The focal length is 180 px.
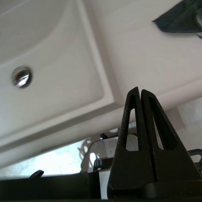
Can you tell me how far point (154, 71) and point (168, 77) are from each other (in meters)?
0.034

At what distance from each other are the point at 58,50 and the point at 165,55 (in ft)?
1.004

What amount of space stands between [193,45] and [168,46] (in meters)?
0.052

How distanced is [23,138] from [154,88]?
320mm

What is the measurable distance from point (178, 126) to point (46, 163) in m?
0.991

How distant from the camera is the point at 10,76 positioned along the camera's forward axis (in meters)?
0.623

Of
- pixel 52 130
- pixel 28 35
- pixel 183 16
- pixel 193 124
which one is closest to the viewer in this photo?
pixel 183 16

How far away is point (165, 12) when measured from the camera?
37.7 centimetres

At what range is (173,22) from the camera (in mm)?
355

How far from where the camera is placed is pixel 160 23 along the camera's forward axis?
379 mm

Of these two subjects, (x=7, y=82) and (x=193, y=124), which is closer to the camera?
(x=7, y=82)

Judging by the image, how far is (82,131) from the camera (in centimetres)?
43.2

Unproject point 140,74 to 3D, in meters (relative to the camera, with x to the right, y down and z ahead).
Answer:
(0.088, -0.059, 0.391)

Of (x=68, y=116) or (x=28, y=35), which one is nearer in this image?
(x=68, y=116)

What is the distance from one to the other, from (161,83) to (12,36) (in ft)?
1.469

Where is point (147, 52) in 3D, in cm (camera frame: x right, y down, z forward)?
(10.3, -10.9, 39.0)

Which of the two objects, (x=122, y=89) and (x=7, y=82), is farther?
(x=7, y=82)

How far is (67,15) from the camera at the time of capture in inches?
19.26

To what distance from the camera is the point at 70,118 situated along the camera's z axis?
15.33 inches

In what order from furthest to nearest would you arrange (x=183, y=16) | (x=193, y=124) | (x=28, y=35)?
(x=193, y=124), (x=28, y=35), (x=183, y=16)

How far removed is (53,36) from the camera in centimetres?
54.0

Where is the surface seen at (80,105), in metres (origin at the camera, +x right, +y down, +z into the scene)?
(-0.050, 0.012, 0.465)

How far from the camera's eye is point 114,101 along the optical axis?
0.358 m
